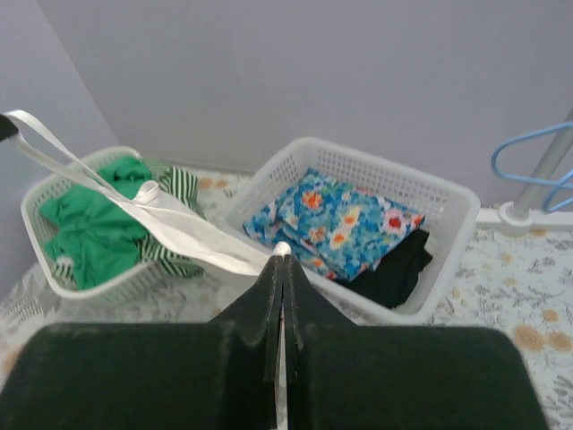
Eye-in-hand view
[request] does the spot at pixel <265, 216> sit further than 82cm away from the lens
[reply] No.
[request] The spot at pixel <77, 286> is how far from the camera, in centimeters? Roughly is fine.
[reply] Depth: 55cm.
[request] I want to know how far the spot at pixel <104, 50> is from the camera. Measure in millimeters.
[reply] About 688mm from the camera.
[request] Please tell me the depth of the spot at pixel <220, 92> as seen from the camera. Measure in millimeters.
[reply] The spot at pixel <220, 92> sits about 682mm away.
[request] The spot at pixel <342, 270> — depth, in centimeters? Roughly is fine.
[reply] Estimated at 54cm.
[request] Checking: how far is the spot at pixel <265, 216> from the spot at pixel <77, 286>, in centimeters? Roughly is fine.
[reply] About 32cm apart.
